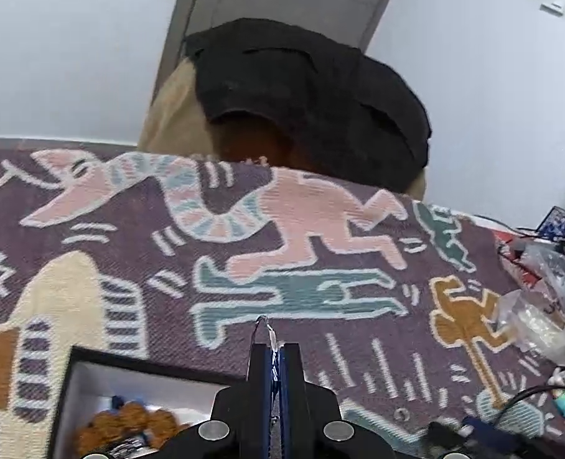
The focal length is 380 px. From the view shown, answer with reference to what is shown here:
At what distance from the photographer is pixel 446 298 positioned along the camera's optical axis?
0.432 metres

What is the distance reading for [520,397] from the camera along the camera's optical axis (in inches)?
13.39

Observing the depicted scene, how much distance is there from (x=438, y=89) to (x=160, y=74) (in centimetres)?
110.3

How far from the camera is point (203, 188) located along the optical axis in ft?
1.333

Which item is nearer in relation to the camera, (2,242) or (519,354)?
(2,242)

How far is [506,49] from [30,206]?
4.256 ft

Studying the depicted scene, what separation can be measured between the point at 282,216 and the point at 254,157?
23.4cm

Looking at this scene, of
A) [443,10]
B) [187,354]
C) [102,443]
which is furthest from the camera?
[443,10]

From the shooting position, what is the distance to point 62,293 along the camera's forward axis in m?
0.259

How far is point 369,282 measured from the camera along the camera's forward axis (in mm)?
405

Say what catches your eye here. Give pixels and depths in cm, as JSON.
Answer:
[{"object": "black jewelry box", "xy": [142, 395], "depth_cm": 20.4}, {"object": "small silver earring", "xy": [267, 329], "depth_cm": 30.6}, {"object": "black garment", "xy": [312, 102], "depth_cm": 63.0}, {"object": "patterned purple blanket", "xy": [157, 270], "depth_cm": 31.5}]

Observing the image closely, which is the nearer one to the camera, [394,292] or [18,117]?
[394,292]

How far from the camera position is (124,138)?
1.613 m

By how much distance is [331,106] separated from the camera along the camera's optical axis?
2.099 ft

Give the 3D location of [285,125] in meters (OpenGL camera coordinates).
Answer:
(0.006, 0.167, -0.604)

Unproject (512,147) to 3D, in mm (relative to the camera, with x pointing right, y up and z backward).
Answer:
(687, 255, -984)

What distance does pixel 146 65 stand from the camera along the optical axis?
1420 mm

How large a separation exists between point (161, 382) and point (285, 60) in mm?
540
